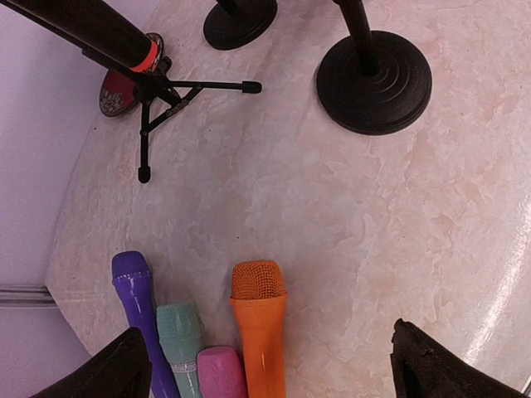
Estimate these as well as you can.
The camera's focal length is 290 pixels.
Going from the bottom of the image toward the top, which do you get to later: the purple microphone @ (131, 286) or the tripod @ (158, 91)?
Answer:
The tripod.
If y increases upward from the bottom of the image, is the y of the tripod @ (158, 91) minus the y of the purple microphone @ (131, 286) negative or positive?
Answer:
Positive.
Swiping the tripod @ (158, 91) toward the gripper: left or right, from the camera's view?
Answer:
Right.
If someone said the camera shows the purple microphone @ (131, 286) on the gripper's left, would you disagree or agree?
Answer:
Agree.
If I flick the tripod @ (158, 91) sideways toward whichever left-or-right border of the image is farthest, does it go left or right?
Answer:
Right.
